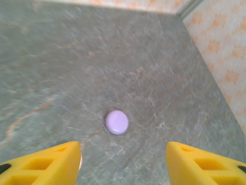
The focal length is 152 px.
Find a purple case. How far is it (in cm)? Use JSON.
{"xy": [117, 122], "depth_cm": 30.3}
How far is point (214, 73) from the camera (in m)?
0.629
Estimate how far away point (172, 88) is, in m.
0.448
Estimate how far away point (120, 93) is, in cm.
35.5
